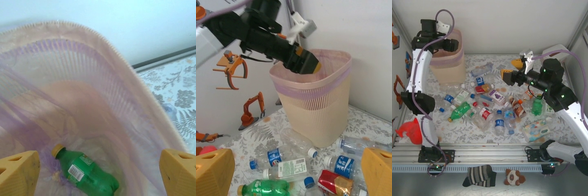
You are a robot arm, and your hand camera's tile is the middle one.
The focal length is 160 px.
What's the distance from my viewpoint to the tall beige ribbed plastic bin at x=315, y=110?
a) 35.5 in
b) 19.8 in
b
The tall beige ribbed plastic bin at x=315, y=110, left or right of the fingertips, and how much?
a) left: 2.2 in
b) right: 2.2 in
b
